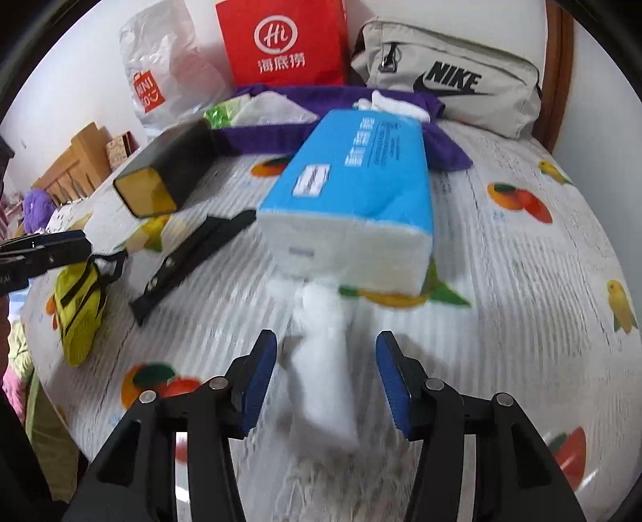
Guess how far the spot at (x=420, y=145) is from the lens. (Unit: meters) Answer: The camera is 0.143 meters from the spot at (x=420, y=145).
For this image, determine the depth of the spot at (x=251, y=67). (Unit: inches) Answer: I'd estimate 13.6 inches.
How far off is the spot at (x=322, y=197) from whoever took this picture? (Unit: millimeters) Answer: The depth is 114 millimeters.
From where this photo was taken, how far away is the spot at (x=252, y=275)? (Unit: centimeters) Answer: I'd estimate 16.1 centimeters.
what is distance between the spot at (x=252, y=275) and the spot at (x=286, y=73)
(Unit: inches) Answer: It comes to 16.9 inches.
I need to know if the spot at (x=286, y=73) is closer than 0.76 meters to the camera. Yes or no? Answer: Yes
